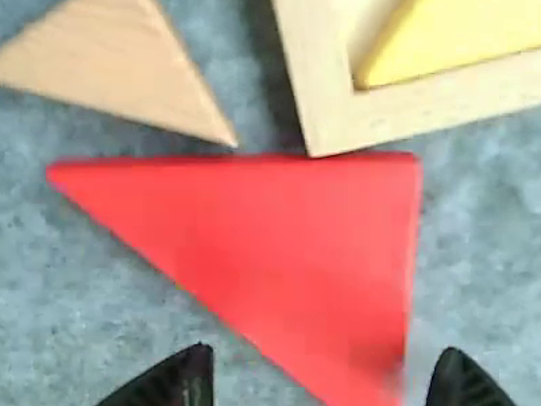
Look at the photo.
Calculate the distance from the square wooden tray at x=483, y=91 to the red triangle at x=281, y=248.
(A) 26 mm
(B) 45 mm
(B)
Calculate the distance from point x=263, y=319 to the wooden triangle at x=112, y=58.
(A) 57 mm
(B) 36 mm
(A)
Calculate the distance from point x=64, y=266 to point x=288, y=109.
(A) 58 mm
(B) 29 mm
(A)
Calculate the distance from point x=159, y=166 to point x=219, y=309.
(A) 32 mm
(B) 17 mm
(A)
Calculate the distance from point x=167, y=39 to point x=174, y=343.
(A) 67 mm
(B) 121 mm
(A)
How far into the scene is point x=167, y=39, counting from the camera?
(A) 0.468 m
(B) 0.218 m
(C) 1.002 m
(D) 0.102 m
(D)
